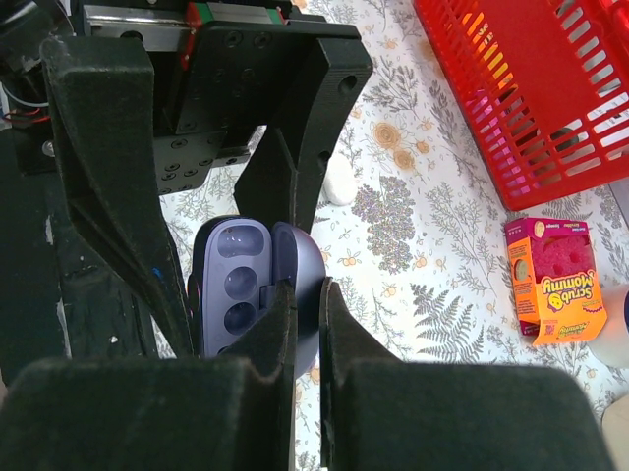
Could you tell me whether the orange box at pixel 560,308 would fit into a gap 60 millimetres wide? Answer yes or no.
No.
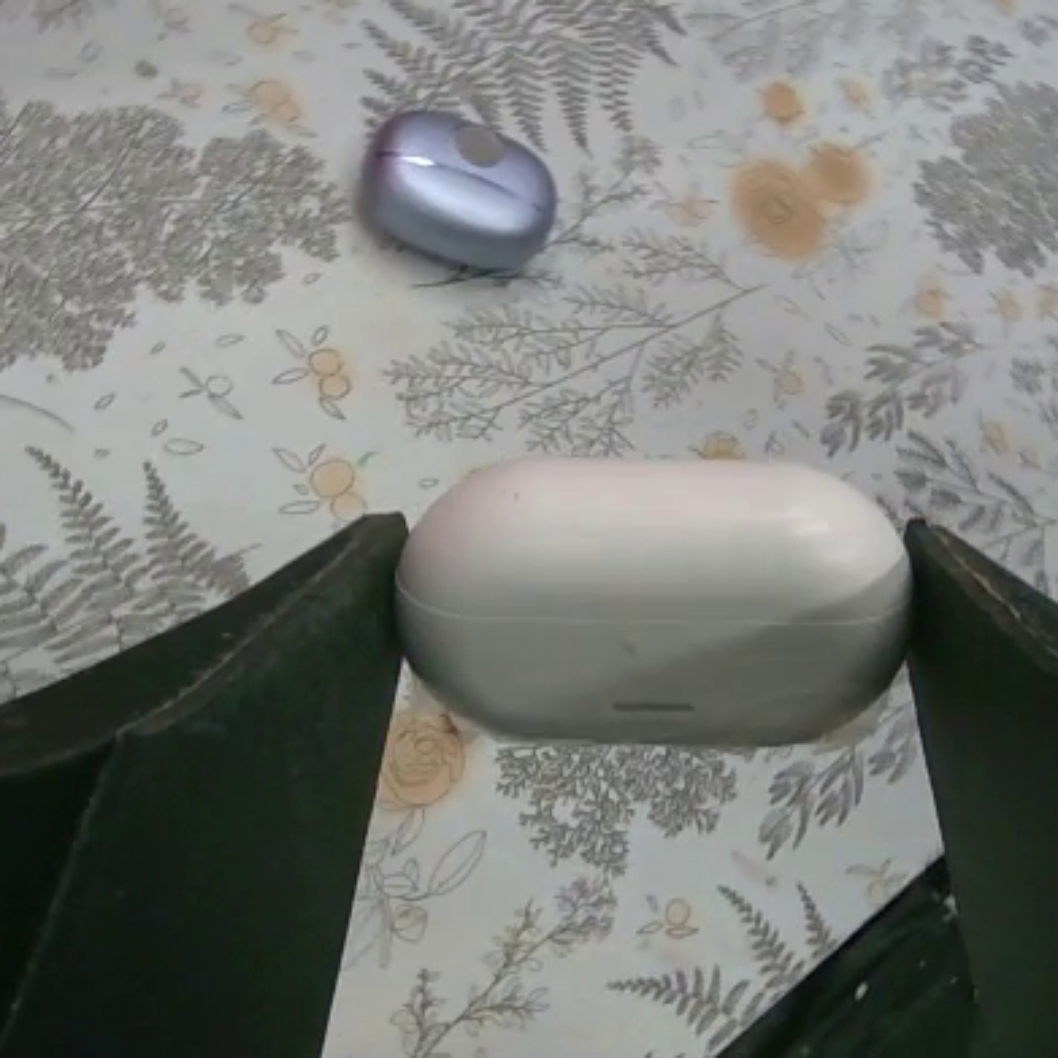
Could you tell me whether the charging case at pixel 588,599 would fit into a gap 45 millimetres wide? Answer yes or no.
Yes.
